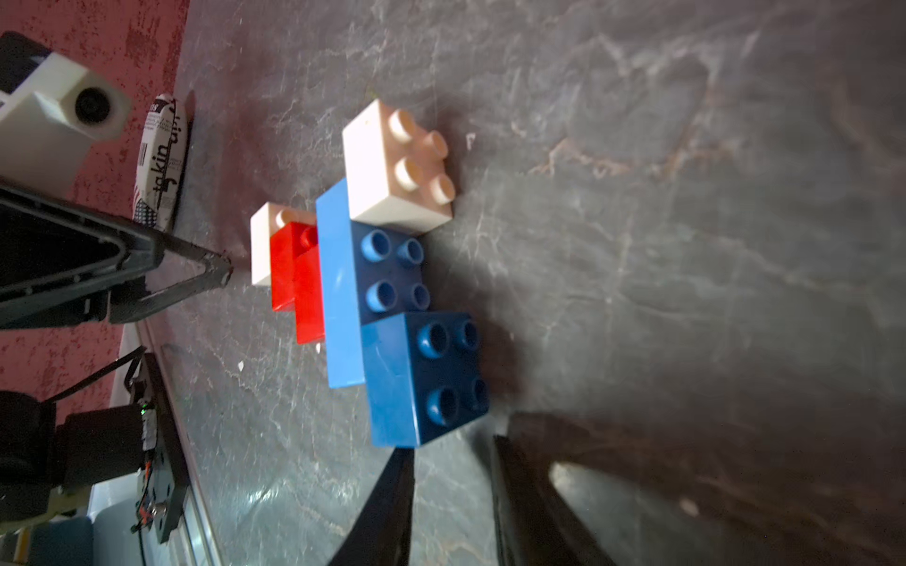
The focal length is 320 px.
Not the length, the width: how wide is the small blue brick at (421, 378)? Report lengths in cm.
3.4 cm
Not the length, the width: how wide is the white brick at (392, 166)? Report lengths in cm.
3.5 cm
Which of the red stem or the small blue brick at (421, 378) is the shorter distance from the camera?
the small blue brick
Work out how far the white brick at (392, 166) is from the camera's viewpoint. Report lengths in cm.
9.8 cm
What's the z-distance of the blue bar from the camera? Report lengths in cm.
10.5 cm
